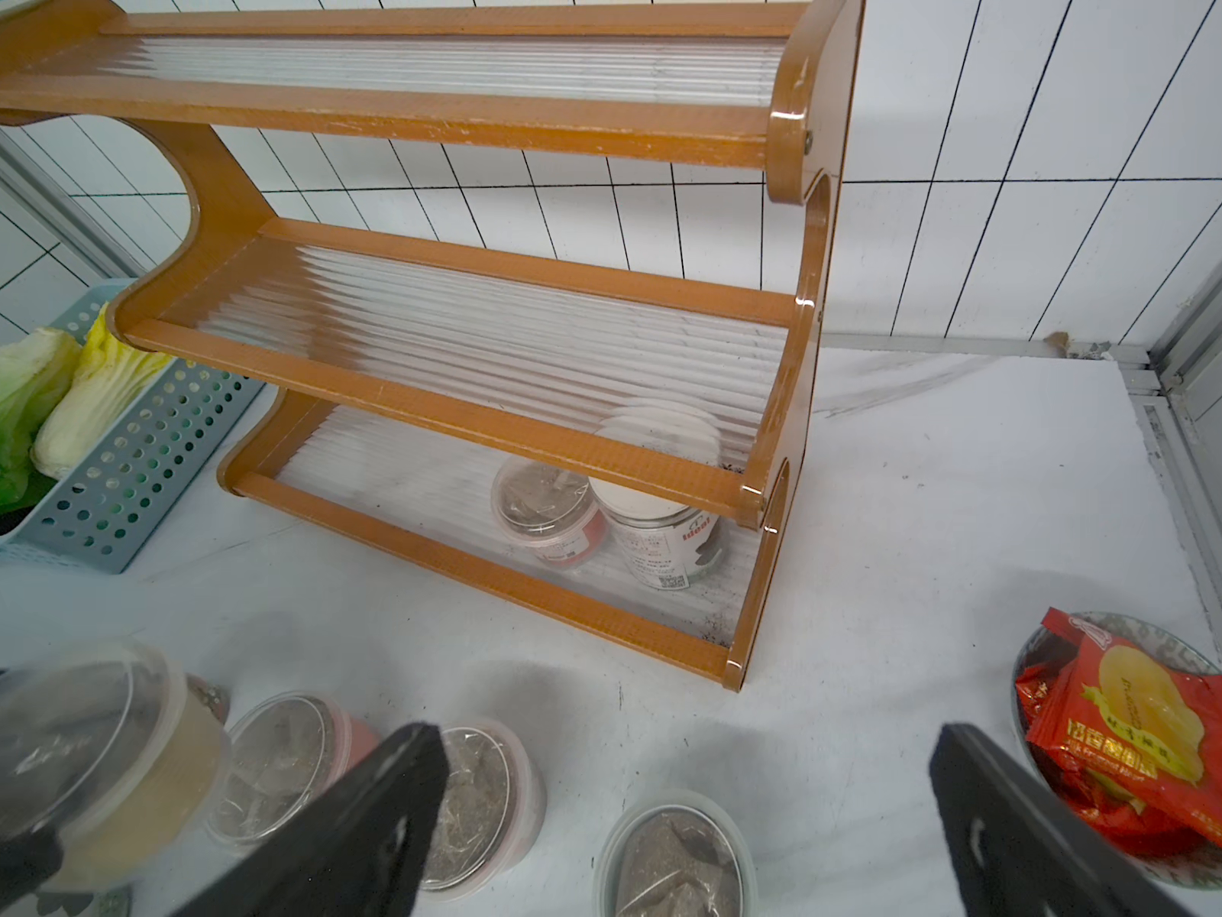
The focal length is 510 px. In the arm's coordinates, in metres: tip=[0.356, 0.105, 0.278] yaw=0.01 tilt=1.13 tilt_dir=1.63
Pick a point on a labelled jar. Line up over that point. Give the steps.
Labelled jar: at (547, 513)
Going straight down, the gripper lands at: (727, 839)
Offset right in the image ≈ -0.114 m
Offset up in the image ≈ 0.168 m
Image right, in the arm's axes = (cos(yaw), sin(yaw)) = (cos(0.01), sin(0.01)) = (1.000, 0.010)
Image up, in the arm's axes = (-sin(yaw), cos(yaw)) = (-0.010, 1.000)
Move = offset right × image right + offset up × image up = -0.114 × (1.000, 0.010) + 0.168 × (-0.010, 1.000) = (-0.116, 0.167) m
Goal = tip + move = (0.356, 0.105) + (-0.116, 0.167) = (0.240, 0.272) m
Distance to move = √((-0.116)² + 0.167²) = 0.203 m
Lined up to begin with (within 0.02 m)? 0.203 ≥ 0.02, so no
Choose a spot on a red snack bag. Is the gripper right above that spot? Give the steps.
Red snack bag: at (1133, 720)
Going straight down, the gripper lands at: (727, 839)
Offset right in the image ≈ 0.202 m
Offset up in the image ≈ 0.045 m
Image right, in the arm's axes = (cos(yaw), sin(yaw)) = (cos(0.01), sin(0.01)) = (1.000, 0.010)
Image up, in the arm's axes = (-sin(yaw), cos(yaw)) = (-0.010, 1.000)
Move = offset right × image right + offset up × image up = 0.202 × (1.000, 0.010) + 0.045 × (-0.010, 1.000) = (0.202, 0.047) m
Goal = tip + move = (0.356, 0.105) + (0.202, 0.047) = (0.558, 0.152) m
Distance to move = √(0.202² + 0.047²) = 0.207 m
Lined up (within 0.02 m)? 0.207 ≥ 0.02, so no
